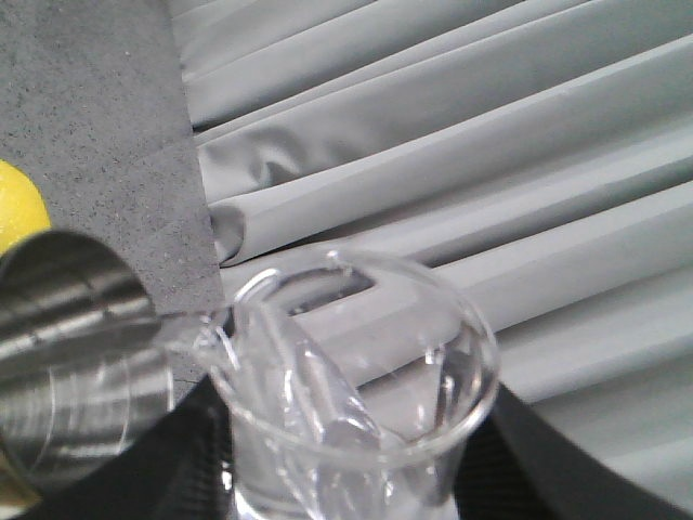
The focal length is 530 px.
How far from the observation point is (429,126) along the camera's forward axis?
2.319 feet

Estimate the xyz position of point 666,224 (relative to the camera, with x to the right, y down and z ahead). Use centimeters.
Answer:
(31.9, -2.4, 54.0)

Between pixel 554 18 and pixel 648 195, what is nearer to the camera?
pixel 648 195

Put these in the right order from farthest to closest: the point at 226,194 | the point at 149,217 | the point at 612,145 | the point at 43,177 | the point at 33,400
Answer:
the point at 226,194, the point at 612,145, the point at 149,217, the point at 43,177, the point at 33,400

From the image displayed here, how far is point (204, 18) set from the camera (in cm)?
80.5

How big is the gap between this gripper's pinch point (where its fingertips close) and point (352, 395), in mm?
91

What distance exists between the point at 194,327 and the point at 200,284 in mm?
464

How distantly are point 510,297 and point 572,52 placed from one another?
32.6 centimetres

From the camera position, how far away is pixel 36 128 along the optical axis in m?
0.431

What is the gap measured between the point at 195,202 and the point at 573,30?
510 millimetres

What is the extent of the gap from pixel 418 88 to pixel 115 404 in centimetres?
63.3

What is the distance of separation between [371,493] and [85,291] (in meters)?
0.084

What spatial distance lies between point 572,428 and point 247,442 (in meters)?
0.513

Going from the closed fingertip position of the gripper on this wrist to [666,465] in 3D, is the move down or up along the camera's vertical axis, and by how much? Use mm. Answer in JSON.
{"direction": "down", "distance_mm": 164}

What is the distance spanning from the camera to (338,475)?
0.127 meters

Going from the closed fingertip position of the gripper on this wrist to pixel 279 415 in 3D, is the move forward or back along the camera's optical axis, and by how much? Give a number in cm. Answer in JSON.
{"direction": "forward", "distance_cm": 6.4}

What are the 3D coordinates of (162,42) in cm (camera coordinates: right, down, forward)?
(-26.8, -29.3, 76.2)

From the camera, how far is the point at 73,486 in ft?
0.224

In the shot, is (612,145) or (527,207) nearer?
(527,207)

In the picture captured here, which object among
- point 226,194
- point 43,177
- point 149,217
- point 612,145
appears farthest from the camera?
point 226,194

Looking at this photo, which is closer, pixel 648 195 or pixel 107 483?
pixel 107 483

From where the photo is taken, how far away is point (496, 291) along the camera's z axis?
0.567 meters

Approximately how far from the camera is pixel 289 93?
0.757 m

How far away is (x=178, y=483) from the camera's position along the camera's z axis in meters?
0.070

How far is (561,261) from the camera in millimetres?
555

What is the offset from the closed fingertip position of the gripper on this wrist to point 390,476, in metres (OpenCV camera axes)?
(0.009, 0.026, 0.018)

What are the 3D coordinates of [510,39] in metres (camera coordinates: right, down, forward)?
(0.192, -0.252, 0.643)
